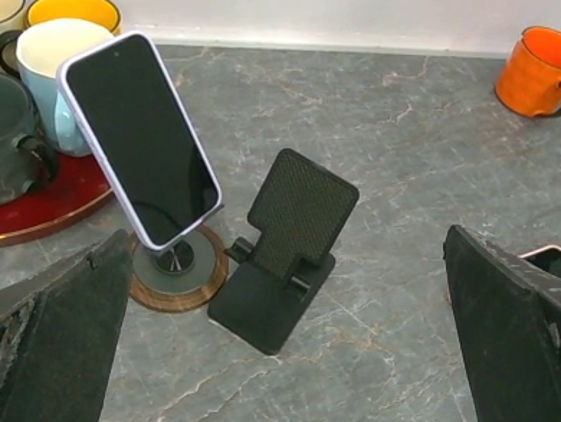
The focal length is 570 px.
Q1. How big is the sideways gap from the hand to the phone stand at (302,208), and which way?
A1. 0.007 m to the right

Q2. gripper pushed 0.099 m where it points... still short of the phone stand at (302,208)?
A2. Yes

